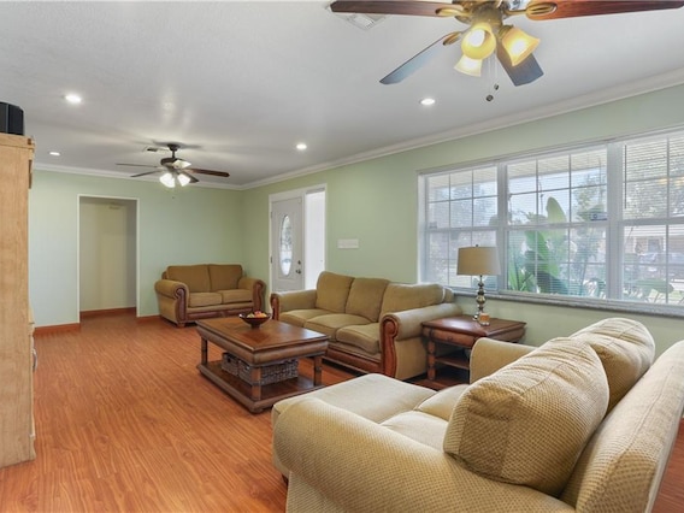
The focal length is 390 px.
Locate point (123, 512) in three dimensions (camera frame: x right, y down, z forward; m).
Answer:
(-1.04, 1.21, 1.80)

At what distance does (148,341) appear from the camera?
5.07 metres

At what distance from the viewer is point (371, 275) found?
16.1ft

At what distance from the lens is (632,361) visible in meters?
1.36

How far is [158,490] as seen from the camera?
1.97 meters

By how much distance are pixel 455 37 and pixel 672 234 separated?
2.33m

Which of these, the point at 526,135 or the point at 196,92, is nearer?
the point at 196,92

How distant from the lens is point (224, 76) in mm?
2683

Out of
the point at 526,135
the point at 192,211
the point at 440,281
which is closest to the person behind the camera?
the point at 526,135

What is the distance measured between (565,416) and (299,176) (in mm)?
5494

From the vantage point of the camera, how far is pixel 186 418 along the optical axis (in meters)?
2.81

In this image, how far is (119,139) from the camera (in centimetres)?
415

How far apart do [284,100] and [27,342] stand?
2.44m

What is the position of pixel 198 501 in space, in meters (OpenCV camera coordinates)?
(-0.71, 1.21, 1.90)

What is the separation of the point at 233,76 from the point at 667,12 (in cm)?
251

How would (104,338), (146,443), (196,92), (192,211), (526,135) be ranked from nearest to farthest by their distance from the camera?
(146,443) < (196,92) < (526,135) < (104,338) < (192,211)

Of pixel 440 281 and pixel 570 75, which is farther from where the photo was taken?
pixel 440 281

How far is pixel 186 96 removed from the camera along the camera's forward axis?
3030 mm

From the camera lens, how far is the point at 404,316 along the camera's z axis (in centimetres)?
342

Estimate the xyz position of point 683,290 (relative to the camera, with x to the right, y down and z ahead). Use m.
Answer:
(2.39, 0.24, 2.84)

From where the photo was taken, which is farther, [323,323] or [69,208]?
[69,208]

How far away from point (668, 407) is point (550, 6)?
4.63 ft

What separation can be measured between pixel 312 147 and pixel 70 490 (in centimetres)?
385
